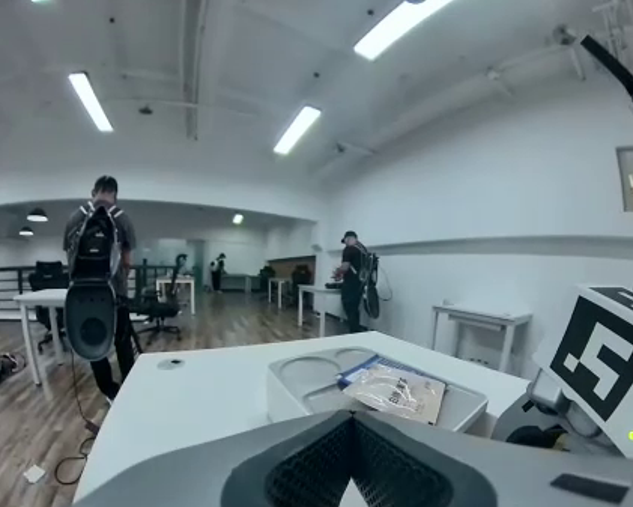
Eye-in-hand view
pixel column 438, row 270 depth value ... 2.54 m
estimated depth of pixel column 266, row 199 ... 4.47 m
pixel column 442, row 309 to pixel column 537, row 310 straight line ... 0.92 m
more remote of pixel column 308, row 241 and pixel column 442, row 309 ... Pixel column 308, row 241
